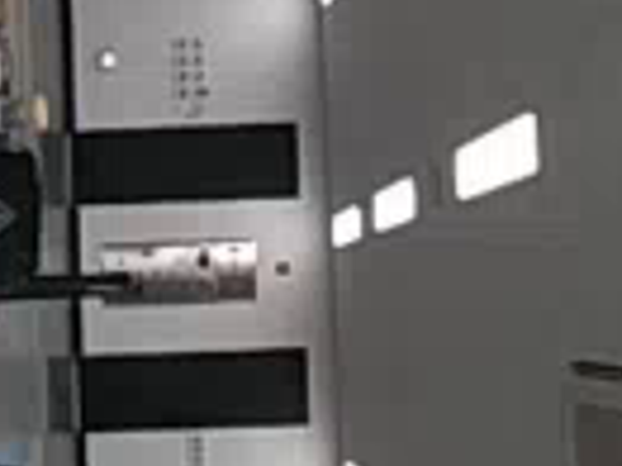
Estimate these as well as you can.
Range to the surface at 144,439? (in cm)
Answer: about 954.1 cm
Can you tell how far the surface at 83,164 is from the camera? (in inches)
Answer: about 362.9 in
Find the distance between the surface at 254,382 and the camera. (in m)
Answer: about 9.637 m
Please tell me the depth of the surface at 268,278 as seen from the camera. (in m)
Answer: about 9.570 m
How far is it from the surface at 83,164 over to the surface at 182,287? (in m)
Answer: about 1.461 m
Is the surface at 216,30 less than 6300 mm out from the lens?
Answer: no
